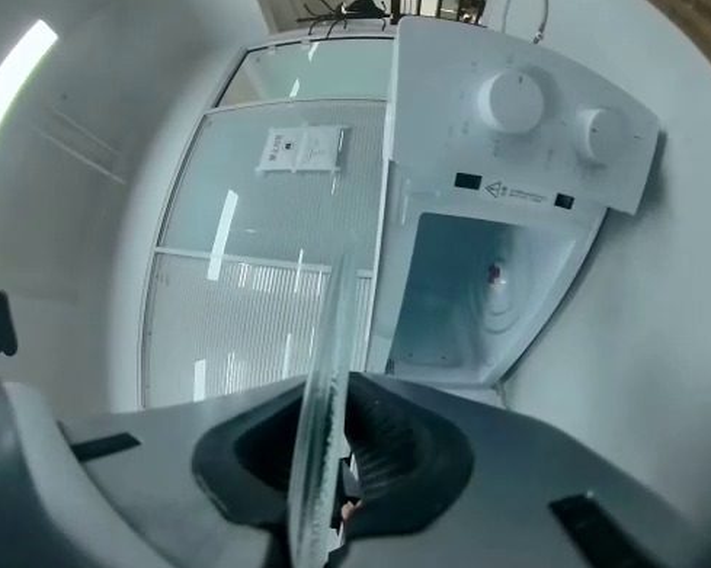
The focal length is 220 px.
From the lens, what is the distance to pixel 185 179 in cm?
113.0

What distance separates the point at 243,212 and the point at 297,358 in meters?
0.811

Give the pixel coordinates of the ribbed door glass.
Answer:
[263, 268]

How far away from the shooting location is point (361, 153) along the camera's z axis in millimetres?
1050

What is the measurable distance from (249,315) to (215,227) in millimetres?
546

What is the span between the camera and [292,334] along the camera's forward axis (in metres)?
0.997

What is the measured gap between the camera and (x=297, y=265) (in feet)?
3.347

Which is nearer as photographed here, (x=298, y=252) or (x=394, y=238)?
(x=394, y=238)

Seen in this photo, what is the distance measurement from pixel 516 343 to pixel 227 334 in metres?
1.166

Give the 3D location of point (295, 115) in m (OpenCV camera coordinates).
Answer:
(-0.363, -1.041, 1.103)

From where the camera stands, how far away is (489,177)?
0.153 metres

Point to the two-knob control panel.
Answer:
[540,130]

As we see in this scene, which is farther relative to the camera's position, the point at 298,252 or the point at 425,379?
the point at 298,252

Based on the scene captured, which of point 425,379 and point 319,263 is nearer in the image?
point 425,379

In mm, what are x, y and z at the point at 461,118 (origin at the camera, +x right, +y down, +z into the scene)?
(68, -102, 109)

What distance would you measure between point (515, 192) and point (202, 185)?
5.071ft

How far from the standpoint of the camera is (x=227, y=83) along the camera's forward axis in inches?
47.90

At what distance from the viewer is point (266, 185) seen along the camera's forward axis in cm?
107.3

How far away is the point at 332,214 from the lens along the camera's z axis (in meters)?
1.033
